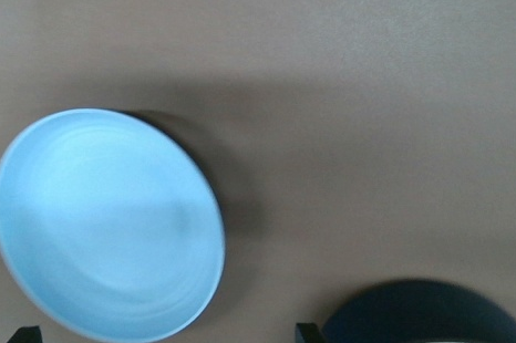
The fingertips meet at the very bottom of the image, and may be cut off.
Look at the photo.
Q1. Please estimate the fingertips' distance from the blue plate seen at <110, 230>.
a. 21.1 cm
b. 37.4 cm
c. 66.4 cm
A1. a.

